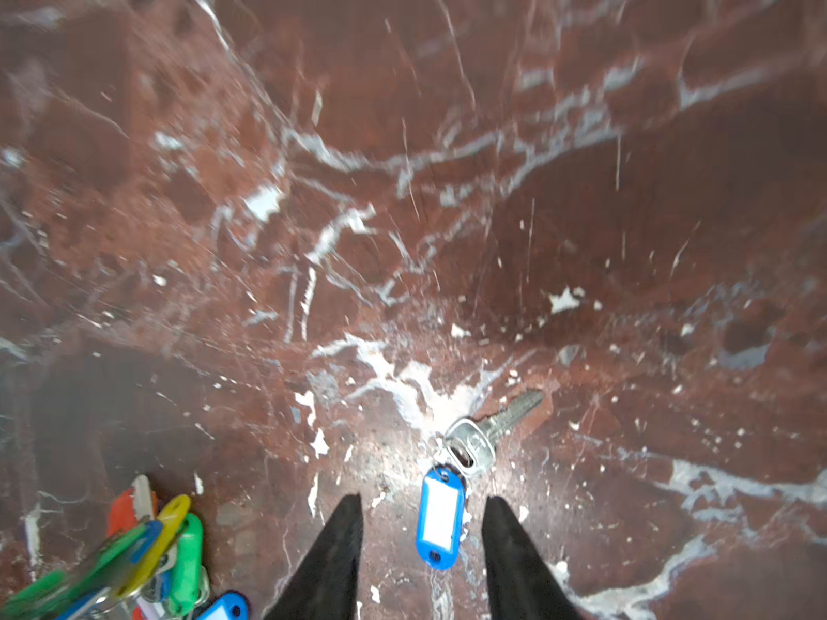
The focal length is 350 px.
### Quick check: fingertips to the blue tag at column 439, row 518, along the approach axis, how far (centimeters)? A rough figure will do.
Something like 5 cm.

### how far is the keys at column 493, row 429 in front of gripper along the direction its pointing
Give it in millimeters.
About 66 mm.

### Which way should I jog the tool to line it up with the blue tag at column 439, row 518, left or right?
The answer is right.

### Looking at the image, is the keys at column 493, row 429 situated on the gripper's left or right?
Confirmed: right.

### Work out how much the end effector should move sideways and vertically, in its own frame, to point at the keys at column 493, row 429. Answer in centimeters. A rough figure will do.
Move 4 cm to the right and 4 cm down.

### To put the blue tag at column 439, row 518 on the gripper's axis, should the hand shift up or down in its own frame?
It's down in the gripper's frame.

